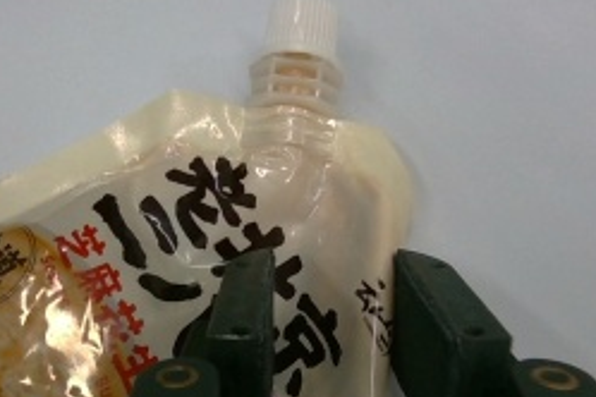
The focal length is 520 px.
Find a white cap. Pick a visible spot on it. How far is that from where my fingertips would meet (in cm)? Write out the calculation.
Where the fingertips would meet: pixel (329, 290), depth ~ 11.2 cm
White cap: pixel (302, 17), depth ~ 11.7 cm
Ahead = object depth - fingertip depth = 11.7 - 11.2 = 0.5 cm
Right of the fingertips ~ -0.6 cm
Down from the fingertips ~ -6.1 cm
Total distance = sqrt(ahead**2 + right**2 + down**2) = sqrt(0.5**2 + (-0.6)**2 + (-6.1)**2) = 6.1 cm
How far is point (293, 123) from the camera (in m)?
0.117
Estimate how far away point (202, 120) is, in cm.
12.1
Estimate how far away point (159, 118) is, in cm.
12.2
